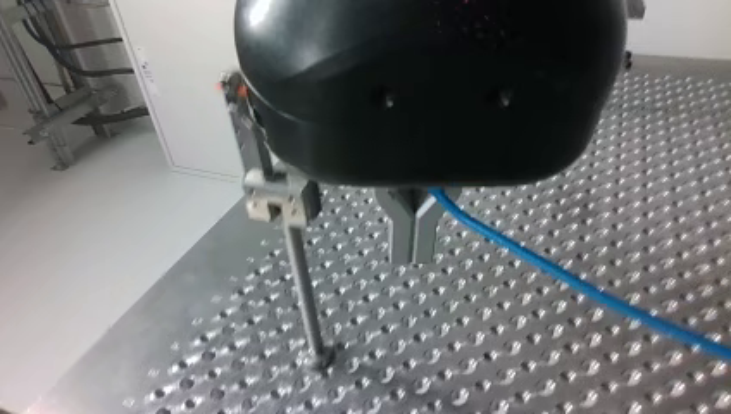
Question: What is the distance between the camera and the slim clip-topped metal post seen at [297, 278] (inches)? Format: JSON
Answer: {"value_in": 10.1}

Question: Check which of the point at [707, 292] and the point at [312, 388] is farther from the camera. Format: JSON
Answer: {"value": "point at [707, 292]"}

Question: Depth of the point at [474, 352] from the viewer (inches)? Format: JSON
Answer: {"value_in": 11.5}

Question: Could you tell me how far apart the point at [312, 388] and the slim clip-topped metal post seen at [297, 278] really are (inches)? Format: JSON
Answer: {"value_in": 2.6}

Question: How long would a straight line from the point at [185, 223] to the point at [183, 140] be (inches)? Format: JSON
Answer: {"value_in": 11.6}

